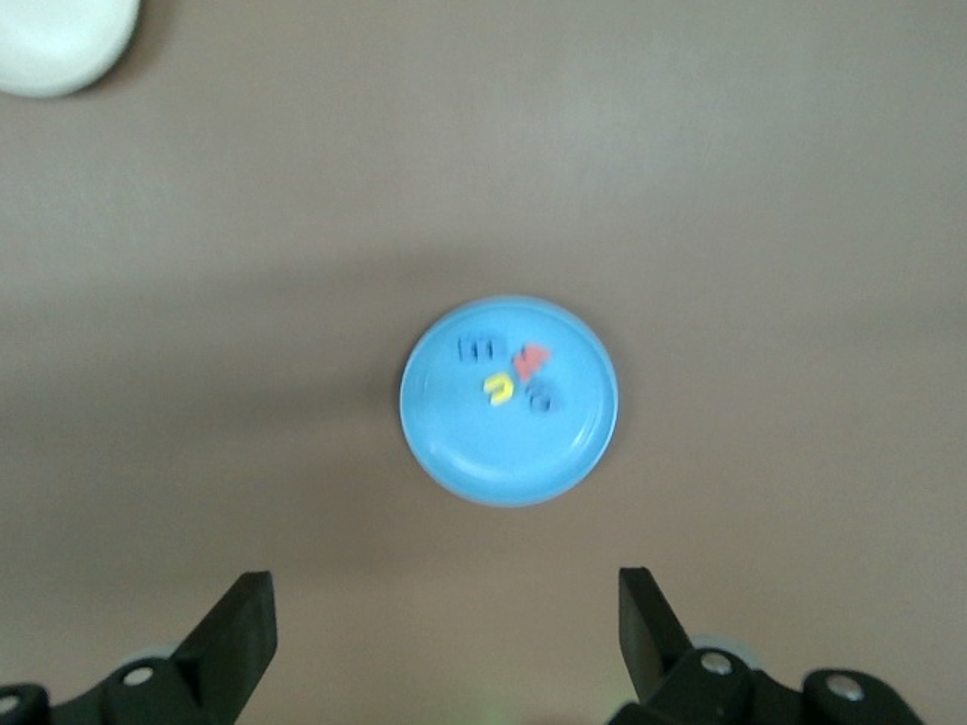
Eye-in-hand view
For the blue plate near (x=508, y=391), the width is 19.7 cm.
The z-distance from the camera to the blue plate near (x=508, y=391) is 54.3 cm.
